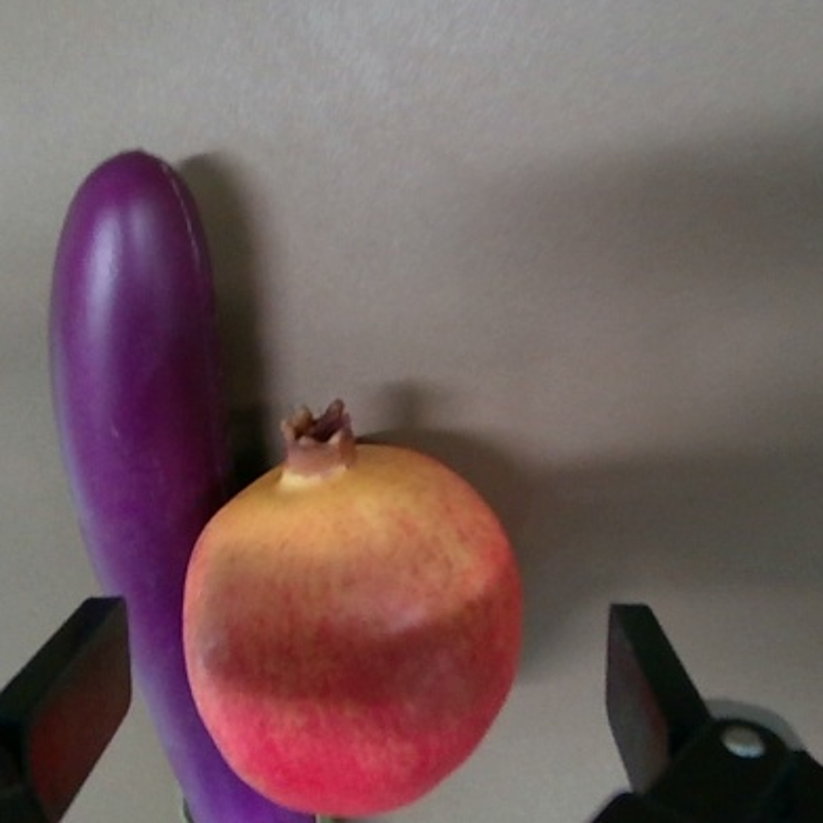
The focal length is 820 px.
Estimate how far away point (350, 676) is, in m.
0.15
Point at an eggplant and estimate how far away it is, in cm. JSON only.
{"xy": [139, 415], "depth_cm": 18.8}
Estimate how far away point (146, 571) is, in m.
0.20
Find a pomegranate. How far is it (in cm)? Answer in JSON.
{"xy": [354, 586], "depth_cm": 15.6}
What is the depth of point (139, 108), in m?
0.21
